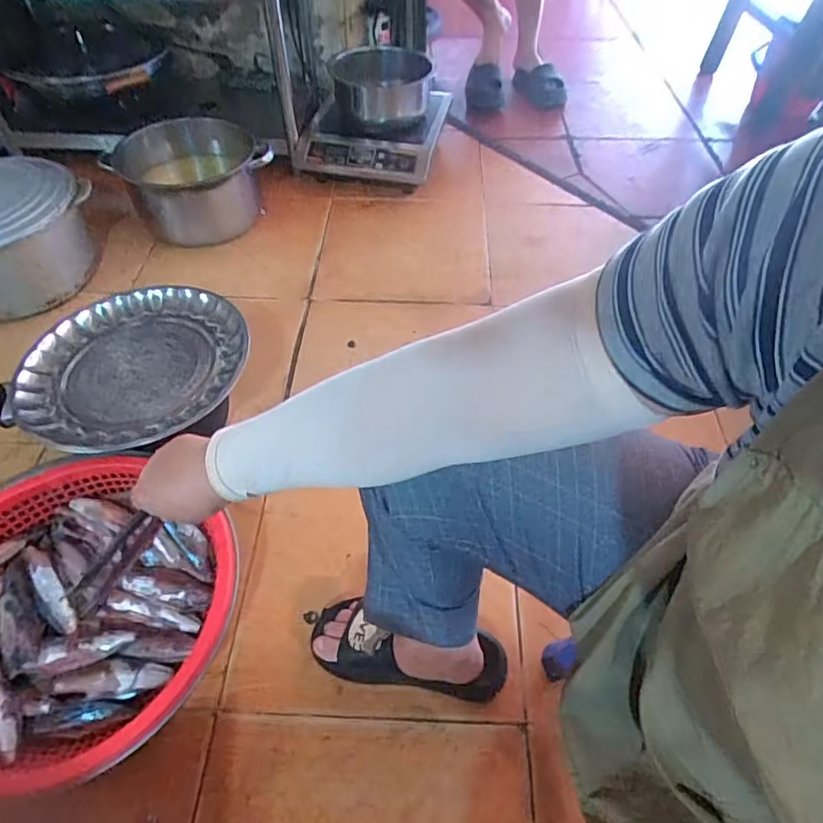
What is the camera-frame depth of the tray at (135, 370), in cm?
83.7
